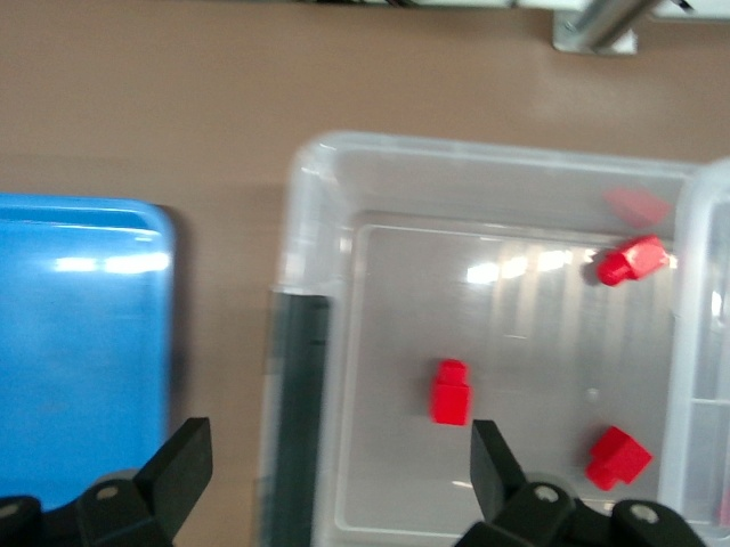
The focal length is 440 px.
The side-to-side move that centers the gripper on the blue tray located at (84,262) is 0.271 meters to the left.
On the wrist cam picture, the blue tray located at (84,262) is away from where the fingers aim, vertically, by 0.054 meters up.
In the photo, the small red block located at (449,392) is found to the right of the gripper.
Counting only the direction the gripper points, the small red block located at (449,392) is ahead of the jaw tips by 0.232 meters.
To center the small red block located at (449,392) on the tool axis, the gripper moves 0.084 meters to the right and 0.062 meters down.
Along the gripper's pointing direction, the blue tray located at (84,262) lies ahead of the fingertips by 0.276 meters.
